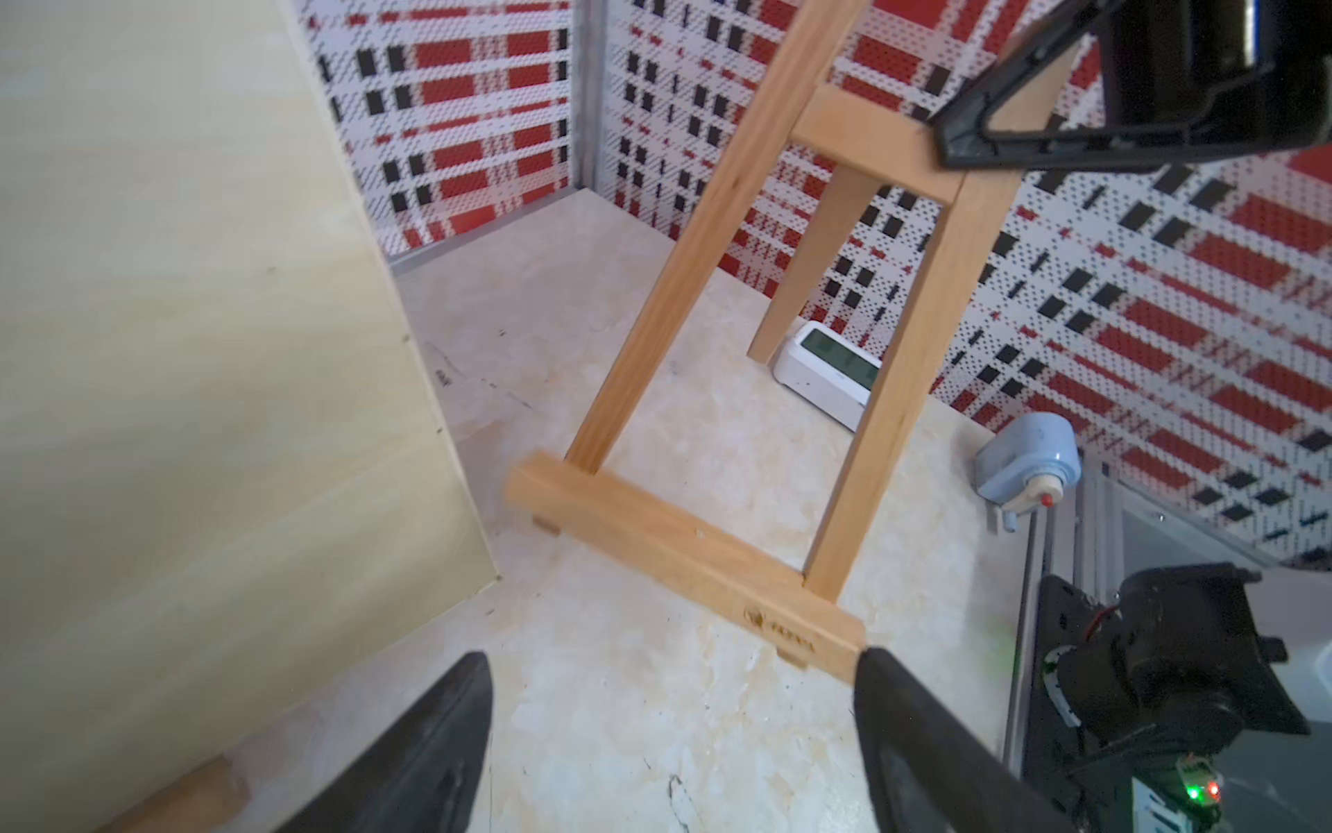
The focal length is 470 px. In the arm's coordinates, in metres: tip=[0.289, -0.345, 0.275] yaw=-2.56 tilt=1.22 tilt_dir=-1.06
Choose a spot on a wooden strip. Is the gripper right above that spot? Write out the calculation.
Wooden strip: pixel (723, 574)
Spot straight below the gripper: (601, 806)
Offset right in the image ≈ 0.042 m
Offset up in the image ≈ 0.069 m
Image right, in the arm's axes = (cos(yaw), sin(yaw)) = (cos(-2.56), sin(-2.56)) = (-0.836, -0.549)
Image up, in the arm's axes = (-sin(yaw), cos(yaw)) = (0.549, -0.836)
Move = offset right × image right + offset up × image up = 0.042 × (-0.836, -0.549) + 0.069 × (0.549, -0.836) = (0.003, -0.081) m
Goal = tip + move = (0.289, -0.345) + (0.003, -0.081) = (0.292, -0.426) m
Length of the move = √(0.003² + (-0.081)²) = 0.081 m
Lined up (within 0.02 m)? 0.081 ≥ 0.02, so no
